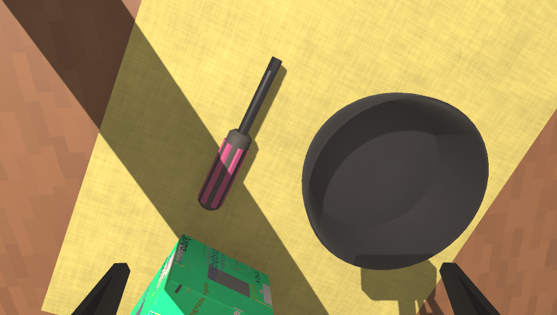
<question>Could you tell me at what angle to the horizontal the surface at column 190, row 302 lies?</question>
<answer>~0°</answer>
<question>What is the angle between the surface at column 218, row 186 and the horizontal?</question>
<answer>~8°</answer>
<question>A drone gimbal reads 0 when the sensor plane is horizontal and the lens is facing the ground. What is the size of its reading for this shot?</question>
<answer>~20°</answer>
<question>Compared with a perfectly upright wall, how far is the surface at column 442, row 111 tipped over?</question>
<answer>~8°</answer>
